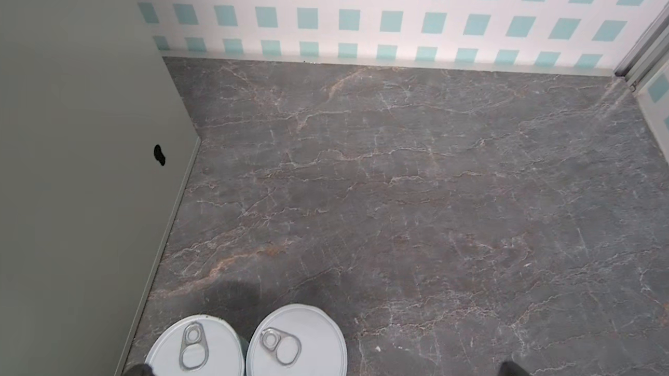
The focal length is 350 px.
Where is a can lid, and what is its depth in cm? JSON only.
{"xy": [297, 351], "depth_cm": 26.4}
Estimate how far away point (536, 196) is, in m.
0.398
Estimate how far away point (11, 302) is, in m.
0.202
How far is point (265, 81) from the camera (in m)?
0.494
